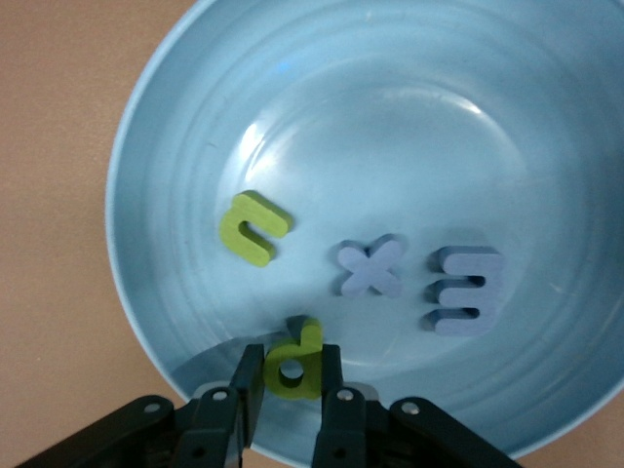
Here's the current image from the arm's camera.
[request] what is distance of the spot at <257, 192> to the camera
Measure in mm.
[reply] It's about 147 millimeters away.
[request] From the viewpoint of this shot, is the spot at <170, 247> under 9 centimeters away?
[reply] No.
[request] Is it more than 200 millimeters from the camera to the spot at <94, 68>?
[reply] No.
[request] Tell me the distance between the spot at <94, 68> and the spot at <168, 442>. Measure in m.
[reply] approx 0.133 meters
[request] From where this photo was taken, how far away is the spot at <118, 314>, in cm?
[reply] Approximately 17.3 centimeters.
